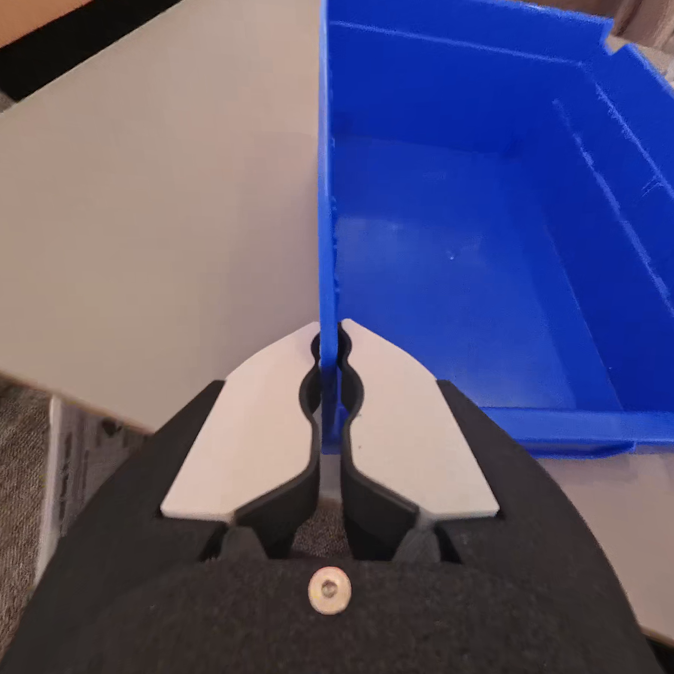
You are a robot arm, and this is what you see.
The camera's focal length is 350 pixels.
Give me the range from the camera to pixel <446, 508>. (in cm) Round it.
6 cm, roughly.
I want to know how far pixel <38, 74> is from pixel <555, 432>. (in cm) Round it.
They're about 51 cm apart.
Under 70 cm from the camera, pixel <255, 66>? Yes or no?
yes
